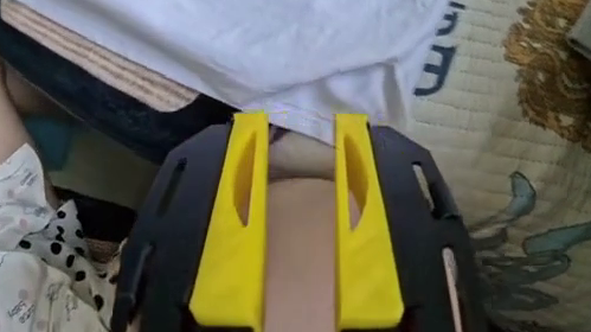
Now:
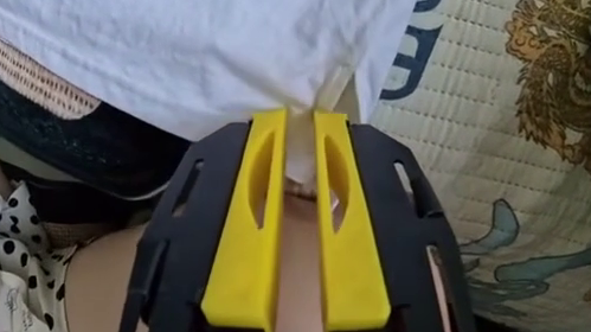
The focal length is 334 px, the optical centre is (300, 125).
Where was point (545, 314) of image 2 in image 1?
[574, 298]
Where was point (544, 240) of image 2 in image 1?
[558, 209]
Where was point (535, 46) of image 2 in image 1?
[526, 54]
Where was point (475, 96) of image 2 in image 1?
[486, 91]
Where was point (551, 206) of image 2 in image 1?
[559, 177]
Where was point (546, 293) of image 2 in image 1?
[570, 269]
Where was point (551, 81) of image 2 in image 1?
[541, 78]
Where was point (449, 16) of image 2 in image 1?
[462, 38]
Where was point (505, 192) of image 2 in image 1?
[518, 166]
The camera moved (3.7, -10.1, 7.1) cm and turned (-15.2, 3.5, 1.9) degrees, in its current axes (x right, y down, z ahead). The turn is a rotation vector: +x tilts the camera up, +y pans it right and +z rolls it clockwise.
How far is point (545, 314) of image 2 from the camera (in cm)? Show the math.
In image 1: (574, 298)
Lens distortion: too large to triangulate
Depth ≈ 27.5 cm
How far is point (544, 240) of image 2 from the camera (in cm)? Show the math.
In image 1: (558, 209)
Lens distortion: too large to triangulate
Depth ≈ 23.5 cm
